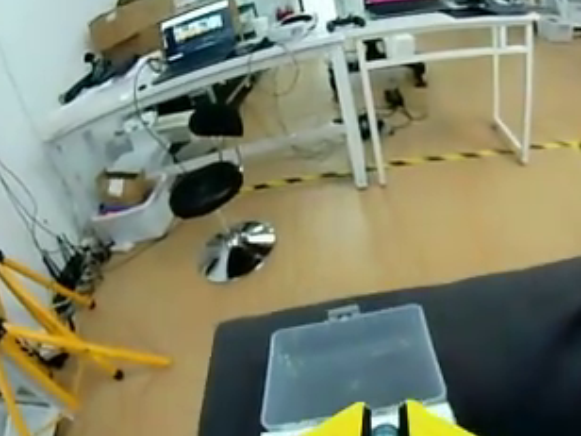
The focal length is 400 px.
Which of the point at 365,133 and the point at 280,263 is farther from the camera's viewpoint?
the point at 365,133

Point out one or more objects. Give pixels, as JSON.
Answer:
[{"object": "clear box", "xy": [353, 359]}]

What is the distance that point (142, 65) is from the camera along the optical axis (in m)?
1.700

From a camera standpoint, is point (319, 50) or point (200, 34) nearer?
point (319, 50)

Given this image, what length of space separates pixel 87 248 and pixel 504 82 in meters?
2.950

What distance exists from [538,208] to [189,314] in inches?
59.62

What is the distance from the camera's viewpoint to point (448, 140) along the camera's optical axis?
2.009 meters

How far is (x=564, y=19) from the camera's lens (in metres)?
3.040

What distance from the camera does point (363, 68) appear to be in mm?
1539

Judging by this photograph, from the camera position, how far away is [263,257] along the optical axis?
1.696 meters

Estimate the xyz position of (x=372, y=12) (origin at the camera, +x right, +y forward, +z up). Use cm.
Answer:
(32.6, 164.6, 95.4)

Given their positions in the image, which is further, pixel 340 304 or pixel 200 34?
pixel 200 34

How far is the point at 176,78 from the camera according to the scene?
1.565 metres

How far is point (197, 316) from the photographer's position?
1559 mm

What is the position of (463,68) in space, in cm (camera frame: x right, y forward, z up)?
(129.8, 280.7, 121.7)

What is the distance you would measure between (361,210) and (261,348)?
4.672ft

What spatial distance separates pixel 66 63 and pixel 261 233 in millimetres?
1867

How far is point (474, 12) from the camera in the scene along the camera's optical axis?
4.544ft
